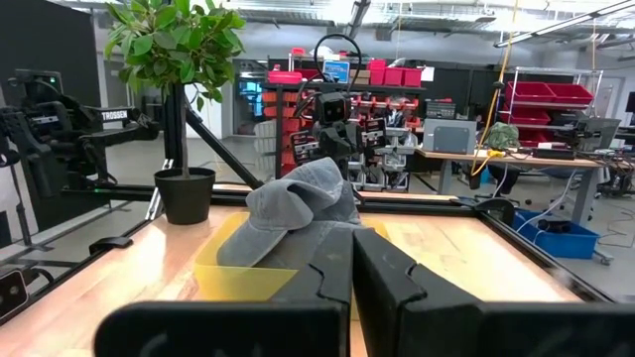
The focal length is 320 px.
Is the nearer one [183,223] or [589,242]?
[183,223]

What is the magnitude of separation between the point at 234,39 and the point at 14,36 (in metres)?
2.345

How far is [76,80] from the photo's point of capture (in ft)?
8.069

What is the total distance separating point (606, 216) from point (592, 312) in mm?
4270

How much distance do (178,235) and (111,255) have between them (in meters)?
0.113

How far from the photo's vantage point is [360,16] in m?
4.353

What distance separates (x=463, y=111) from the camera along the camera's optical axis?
3.897 metres

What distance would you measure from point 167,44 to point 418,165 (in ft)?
7.303

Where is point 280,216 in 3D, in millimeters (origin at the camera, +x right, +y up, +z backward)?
(-44, -42, -364)

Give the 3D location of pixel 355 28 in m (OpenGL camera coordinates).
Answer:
(0.511, 2.100, -4.415)

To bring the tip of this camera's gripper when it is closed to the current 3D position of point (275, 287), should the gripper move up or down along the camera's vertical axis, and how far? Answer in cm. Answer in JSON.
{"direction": "down", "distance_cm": 10.6}

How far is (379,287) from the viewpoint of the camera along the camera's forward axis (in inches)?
2.79

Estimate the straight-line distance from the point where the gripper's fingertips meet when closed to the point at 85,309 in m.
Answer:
0.422

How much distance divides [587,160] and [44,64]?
388.1cm

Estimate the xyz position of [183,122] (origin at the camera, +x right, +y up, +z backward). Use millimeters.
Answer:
(-278, 118, -653)

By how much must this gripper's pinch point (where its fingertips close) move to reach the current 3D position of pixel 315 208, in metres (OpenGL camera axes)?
(-0.015, -0.015, -0.262)

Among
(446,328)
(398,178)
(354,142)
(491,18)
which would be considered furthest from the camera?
(491,18)

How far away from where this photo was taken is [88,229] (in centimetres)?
245.2

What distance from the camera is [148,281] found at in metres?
0.449

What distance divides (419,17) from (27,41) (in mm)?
4194

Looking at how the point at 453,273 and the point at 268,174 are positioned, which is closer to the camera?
the point at 453,273

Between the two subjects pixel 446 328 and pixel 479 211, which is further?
pixel 479 211

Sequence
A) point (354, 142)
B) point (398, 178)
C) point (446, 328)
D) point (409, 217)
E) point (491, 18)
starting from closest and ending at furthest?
point (446, 328)
point (354, 142)
point (409, 217)
point (398, 178)
point (491, 18)

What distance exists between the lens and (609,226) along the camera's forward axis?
2937mm

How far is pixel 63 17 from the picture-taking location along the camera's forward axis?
2.304m

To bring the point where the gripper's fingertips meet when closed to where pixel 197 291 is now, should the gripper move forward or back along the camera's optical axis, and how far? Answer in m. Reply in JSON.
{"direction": "forward", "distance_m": 0.321}

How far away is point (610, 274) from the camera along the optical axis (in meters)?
2.148
